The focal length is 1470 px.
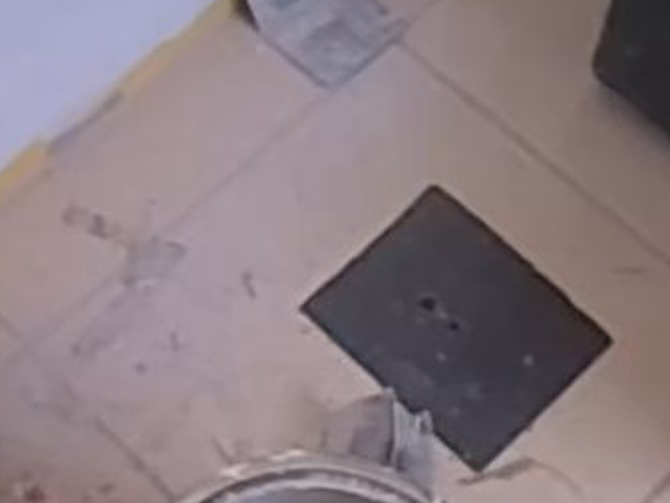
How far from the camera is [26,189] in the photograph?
0.888 m

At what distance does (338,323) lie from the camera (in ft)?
2.855

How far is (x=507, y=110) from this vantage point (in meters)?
0.933

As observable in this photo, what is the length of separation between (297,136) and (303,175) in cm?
2.8

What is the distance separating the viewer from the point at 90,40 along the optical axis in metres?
0.844

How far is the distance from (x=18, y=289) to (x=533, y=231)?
1.011ft

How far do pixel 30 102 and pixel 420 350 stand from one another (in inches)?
10.55

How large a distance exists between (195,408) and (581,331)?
22.8 centimetres

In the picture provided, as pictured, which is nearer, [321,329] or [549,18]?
[321,329]

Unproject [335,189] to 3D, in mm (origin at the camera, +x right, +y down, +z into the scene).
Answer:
(0, -38, 909)

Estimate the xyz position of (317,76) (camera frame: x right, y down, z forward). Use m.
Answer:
(-0.012, -0.111, 0.943)

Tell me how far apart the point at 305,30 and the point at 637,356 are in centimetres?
29.6

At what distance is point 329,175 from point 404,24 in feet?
0.408

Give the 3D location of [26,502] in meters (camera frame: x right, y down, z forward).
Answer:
(-0.168, 0.137, 0.793)

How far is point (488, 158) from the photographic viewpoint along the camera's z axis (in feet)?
3.015

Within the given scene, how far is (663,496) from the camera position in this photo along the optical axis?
816 mm

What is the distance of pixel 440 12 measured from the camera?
97.3 centimetres

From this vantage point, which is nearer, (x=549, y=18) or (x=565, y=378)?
(x=565, y=378)

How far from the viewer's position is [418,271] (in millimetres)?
885

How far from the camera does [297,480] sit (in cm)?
60.7

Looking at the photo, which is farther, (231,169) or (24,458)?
(231,169)
